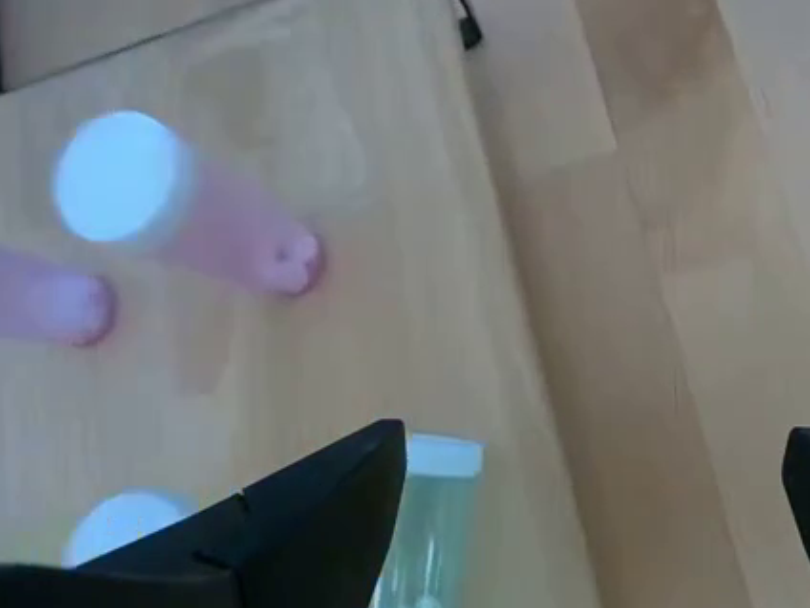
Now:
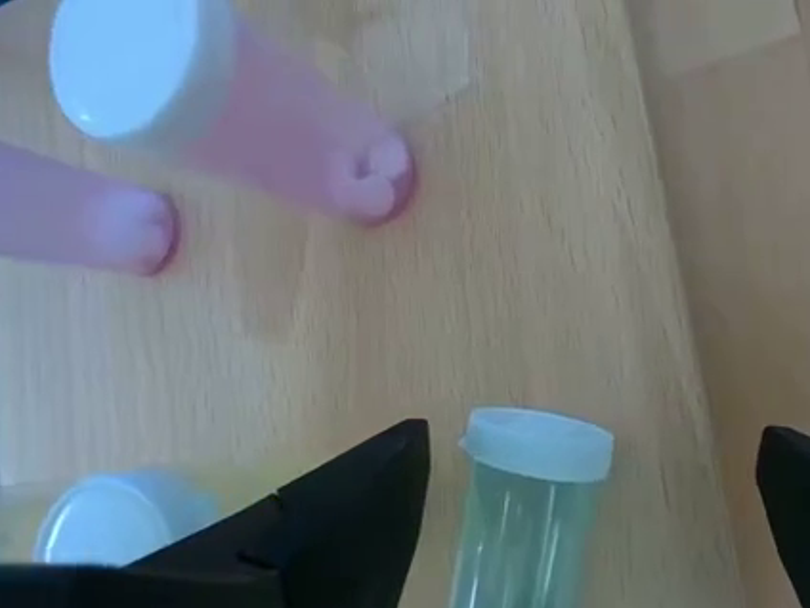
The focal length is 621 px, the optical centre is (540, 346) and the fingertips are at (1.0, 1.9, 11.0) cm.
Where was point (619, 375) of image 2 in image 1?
[487, 403]
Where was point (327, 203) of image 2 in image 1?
[255, 282]
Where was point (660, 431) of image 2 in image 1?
[519, 443]
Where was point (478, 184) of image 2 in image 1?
[374, 264]
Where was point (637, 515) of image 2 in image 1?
[504, 505]
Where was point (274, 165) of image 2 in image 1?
[217, 255]
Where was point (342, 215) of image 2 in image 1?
[266, 291]
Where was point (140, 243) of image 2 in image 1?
[80, 319]
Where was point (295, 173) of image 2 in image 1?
[232, 260]
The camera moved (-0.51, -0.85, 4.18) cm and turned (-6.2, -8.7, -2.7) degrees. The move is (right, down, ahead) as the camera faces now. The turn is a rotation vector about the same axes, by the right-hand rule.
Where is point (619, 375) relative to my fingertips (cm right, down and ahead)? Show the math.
Same point in image 1: (487, 403)
Lens distortion: small
Corrected for the turn = (487, 403) rotated by (6.2, 8.7, 2.7) degrees = (581, 335)
Parallax in y = 335 - 375 = -40 px
Pixels from centre = 335 - 346 = -11 px
Depth = (focal length * move down - pixels from centre * move ahead) / parallax = (621 * (-0.85) - (-11) * 4.18) / (-40) = (-527.85 - (-45.98)) / (-40) = -481.87 / (-40) = 12.0 cm
Right of the camera = (x - centre x) * depth / focal length = (619 - 540) * 12.0 / 621 = 1.5 cm
Down from the camera = (y - centre y) * depth / focal length = (375 - 346) * 12.0 / 621 = 0.6 cm
From the fingertips = (right, down, depth) - fingertips = (1.5, 0.6, 12.0) - (1.0, 1.9, 11.0) = (0.5, -1.3, 1.0) cm
Between the fingers? no
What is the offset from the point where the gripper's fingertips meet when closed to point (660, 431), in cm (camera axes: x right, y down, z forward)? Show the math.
Same point in image 1: (519, 443)
Lens distortion: small
Corrected for the turn = (519, 443) rotated by (6.2, 8.7, 2.7) degrees = (610, 376)
Parallax in y = 376 - 431 = -55 px
Pixels from centre = 376 - 346 = 30 px
Depth = (focal length * move down - pixels from centre * move ahead) / parallax = (621 * (-0.85) - 30 * 4.18) / (-55) = (-527.85 - 125.4) / (-55) = -653.25 / (-55) = 11.9 cm
Right of the camera = (x - centre x) * depth / focal length = (660 - 540) * 11.9 / 621 = 2.3 cm
Down from the camera = (y - centre y) * depth / focal length = (431 - 346) * 11.9 / 621 = 1.6 cm
From the fingertips = (right, down, depth) - fingertips = (2.3, 1.6, 11.9) - (1.0, 1.9, 11.0) = (1.3, -0.3, 0.9) cm
Between the fingers? maybe
